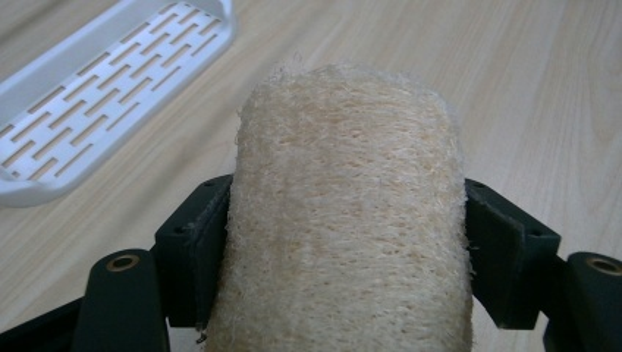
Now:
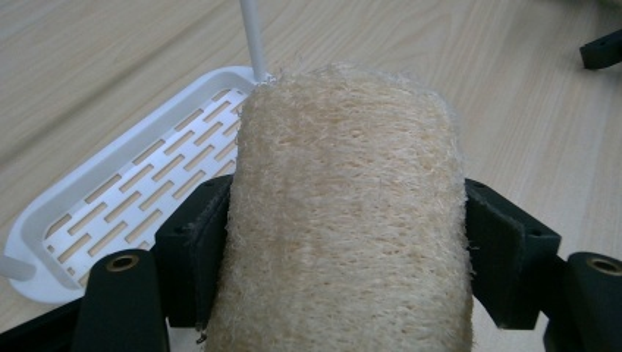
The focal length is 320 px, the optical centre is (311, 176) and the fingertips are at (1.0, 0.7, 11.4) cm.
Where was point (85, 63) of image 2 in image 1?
out of view
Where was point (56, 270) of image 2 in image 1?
[2, 174]
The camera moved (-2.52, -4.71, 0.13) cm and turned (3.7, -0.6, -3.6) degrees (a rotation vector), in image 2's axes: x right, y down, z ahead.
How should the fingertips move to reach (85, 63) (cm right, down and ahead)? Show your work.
Match in image 1: out of view, so can't triangulate
Estimated depth ≈ 23.1 cm
Right of the camera ≈ -16.5 cm
Down from the camera ≈ -8.2 cm
Offset = (right, down, depth) - fingertips = (-16.5, -8.2, 23.1) - (1.0, 0.7, 11.4) = (-17.5, -8.9, 11.7) cm
Between the fingers? no
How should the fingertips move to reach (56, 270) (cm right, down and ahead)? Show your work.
Match in image 1: (2, 174)
Lens distortion: small
With the camera's turn undone = (2, 174) rotated by (-3.7, 0.6, 3.6) degrees = (9, 175)
Disparity in y = 175 - 270 = -95 px
Pixels from centre = 175 - 176 = -1 px
Depth = (focal length * move down - pixels from centre * move ahead) / disparity = (320 * (-4.71) - (-1) * 0.13) / (-95) = (-1507.2 - (-0.13)) / (-95) = -1507.07 / (-95) = 15.9 cm
Right of the camera ≈ -12.8 cm
Down from the camera ≈ 4.8 cm
Offset = (right, down, depth) - fingertips = (-12.8, 4.8, 15.9) - (1.0, 0.7, 11.4) = (-13.8, 4.1, 4.5) cm
Between the fingers? no
